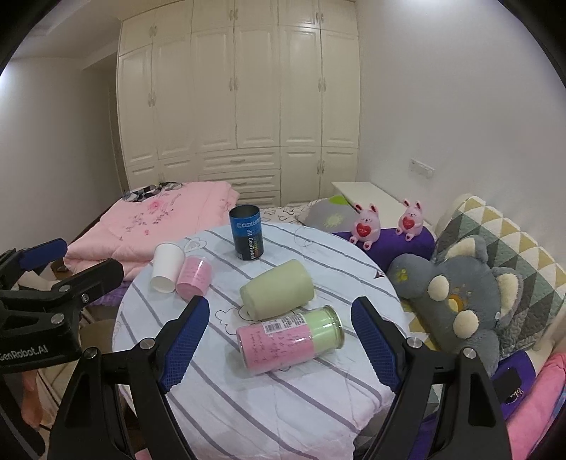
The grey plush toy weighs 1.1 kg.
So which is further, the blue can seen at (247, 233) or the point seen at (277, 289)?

The blue can

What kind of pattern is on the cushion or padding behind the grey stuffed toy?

It has a pattern of triangles in grey, yellow and white.

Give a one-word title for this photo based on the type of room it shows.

Bedroom

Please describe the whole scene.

A white table holds several containers, some standing and some lying on their sides, with dark gripper parts at the edges of the view. Behind it are a bed with pink bedding and tall white cupboards. A grey plush toy sits on the right near a patterned cushion.

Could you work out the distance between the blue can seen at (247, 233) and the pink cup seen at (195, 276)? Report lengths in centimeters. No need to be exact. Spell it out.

Fourteen centimetres

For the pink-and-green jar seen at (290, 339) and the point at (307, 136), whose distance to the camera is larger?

The point at (307, 136)

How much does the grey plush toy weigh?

The grey plush toy weighs 1.1 kg.

